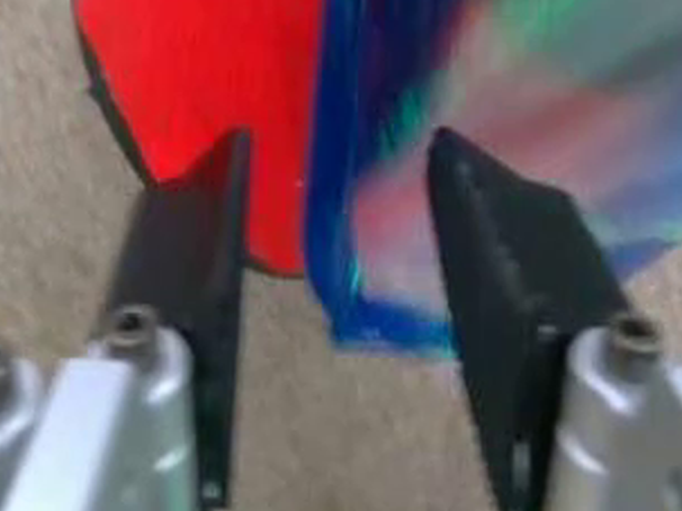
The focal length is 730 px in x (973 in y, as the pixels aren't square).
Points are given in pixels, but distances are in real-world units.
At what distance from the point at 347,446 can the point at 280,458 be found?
0.134 ft

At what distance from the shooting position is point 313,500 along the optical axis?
406 mm

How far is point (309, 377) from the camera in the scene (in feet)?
1.392

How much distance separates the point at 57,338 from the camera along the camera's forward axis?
0.374 meters

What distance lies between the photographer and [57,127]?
1.322ft

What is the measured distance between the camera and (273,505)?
397 millimetres

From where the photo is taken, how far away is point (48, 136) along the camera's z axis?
40.0 cm

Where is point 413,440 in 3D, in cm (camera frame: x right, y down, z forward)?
(4.1, 8.0, 44.0)

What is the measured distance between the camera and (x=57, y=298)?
0.379m

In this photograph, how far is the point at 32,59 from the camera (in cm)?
40.7

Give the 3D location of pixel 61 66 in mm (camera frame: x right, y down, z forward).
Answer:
(-164, -83, 413)
